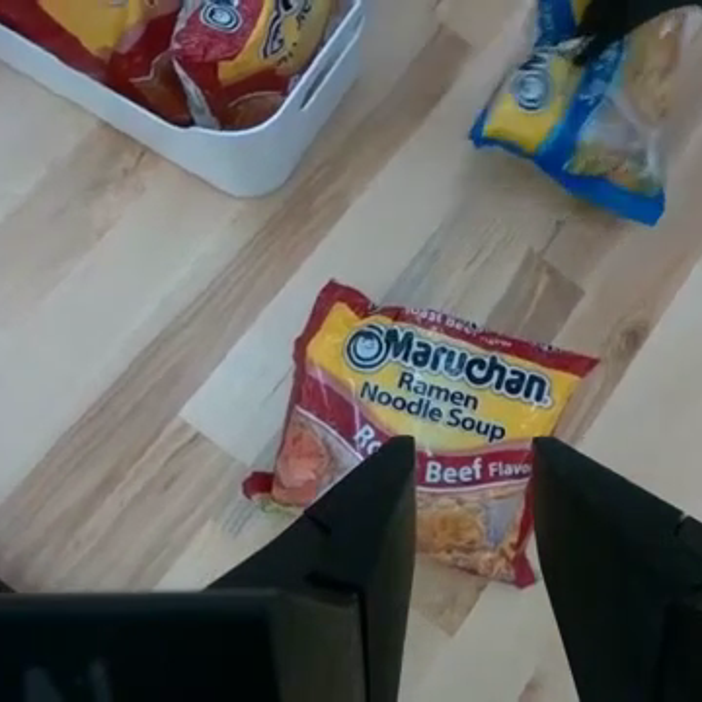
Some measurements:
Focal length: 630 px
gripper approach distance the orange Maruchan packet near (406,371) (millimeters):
166
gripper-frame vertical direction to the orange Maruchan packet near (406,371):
down
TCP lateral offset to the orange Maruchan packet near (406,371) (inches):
left: 0.6
